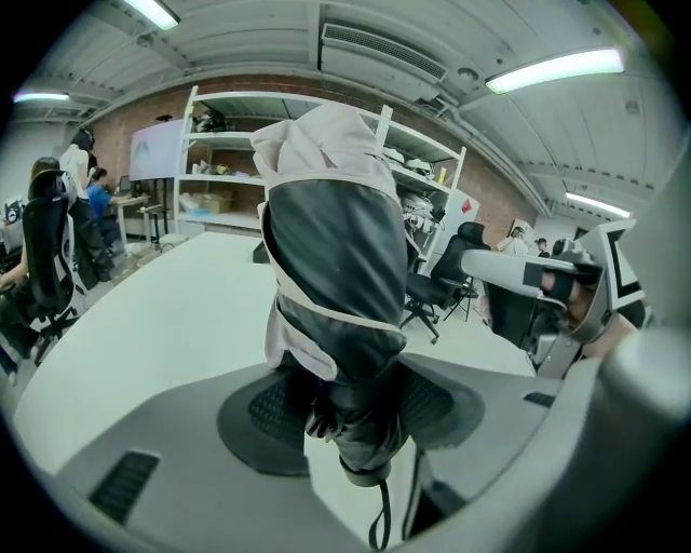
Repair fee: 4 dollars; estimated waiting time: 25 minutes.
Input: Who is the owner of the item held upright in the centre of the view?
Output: The photograph does not show who owns it, so I cannot tell.
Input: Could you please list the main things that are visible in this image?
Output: A folded umbrella, a white table, shelving, office chairs, a screen, ceiling lights and several people are visible.
Input: How far into the scene is the spot at pixel (209, 171), counting from the camera, in meters? Just the number.
Output: 1.13
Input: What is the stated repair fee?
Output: 4 dollars
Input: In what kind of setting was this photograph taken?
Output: An indoor workshop or office
Input: Of the umbrella at (336, 250) and the spot at pixel (496, 219), is the latter farther from the camera?
Output: Yes.
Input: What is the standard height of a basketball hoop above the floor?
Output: 10 feet (about 3.05 metres)
